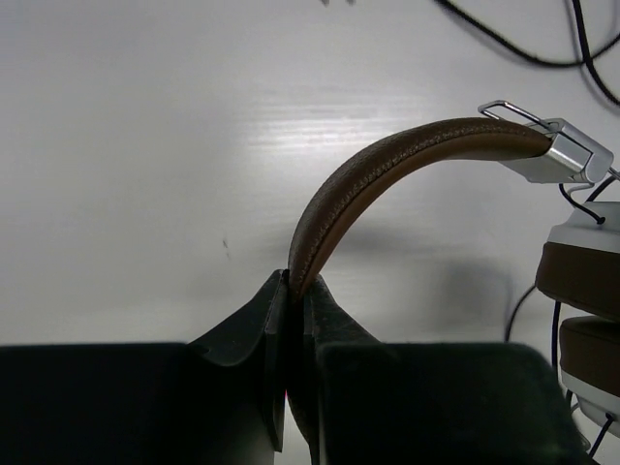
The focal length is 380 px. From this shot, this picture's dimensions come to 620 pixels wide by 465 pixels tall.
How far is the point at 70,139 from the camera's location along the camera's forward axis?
21.1 cm

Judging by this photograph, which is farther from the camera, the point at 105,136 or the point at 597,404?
the point at 105,136

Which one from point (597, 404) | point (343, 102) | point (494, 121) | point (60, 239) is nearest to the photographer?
point (494, 121)

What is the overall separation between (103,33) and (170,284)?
14.9 centimetres

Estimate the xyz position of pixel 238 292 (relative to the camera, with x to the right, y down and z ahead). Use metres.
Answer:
(-0.045, 0.033, 0.228)

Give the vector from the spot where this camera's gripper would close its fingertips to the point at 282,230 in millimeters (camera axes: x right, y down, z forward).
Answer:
(-13, -21, 85)

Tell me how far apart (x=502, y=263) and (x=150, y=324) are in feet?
0.765

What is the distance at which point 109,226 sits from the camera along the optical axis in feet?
0.703

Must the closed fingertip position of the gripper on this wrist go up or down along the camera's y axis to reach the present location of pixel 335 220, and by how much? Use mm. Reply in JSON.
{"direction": "up", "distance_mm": 22}

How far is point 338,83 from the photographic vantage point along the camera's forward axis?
242mm

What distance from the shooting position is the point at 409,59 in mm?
252

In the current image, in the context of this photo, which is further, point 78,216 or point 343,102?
point 343,102

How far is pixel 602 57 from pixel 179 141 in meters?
0.312

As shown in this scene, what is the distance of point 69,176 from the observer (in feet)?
0.690

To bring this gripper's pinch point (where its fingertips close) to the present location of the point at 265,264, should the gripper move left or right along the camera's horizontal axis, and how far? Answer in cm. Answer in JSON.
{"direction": "left", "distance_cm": 2.3}

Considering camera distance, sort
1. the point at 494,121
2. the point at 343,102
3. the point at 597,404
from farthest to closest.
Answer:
the point at 343,102 > the point at 597,404 > the point at 494,121

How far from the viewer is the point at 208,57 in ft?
0.743

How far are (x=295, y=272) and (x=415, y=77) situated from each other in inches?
7.56

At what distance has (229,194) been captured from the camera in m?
0.228

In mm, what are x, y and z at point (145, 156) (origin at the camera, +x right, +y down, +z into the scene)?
(-97, -47, 219)

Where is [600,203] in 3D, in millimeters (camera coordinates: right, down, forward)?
(123, -15, 161)

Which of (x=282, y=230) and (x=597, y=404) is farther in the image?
(x=282, y=230)

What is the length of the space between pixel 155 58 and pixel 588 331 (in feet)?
0.865

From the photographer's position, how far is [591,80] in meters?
0.281

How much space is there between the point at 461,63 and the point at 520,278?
156mm

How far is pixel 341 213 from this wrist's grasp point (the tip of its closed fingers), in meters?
0.041

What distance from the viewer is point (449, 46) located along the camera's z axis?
258mm
